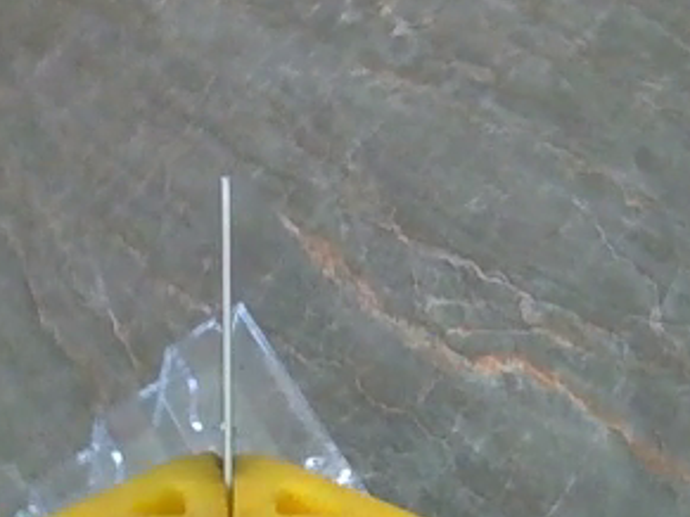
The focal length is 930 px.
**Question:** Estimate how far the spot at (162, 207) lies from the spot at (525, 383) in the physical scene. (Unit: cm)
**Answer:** 15.5 cm

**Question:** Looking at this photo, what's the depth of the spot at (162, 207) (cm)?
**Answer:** 37.2 cm

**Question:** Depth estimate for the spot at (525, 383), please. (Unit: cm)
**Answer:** 35.6 cm

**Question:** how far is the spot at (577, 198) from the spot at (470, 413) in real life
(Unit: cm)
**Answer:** 10.6 cm

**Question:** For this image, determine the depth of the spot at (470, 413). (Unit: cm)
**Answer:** 34.8 cm

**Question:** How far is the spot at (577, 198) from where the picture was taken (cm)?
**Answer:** 39.5 cm

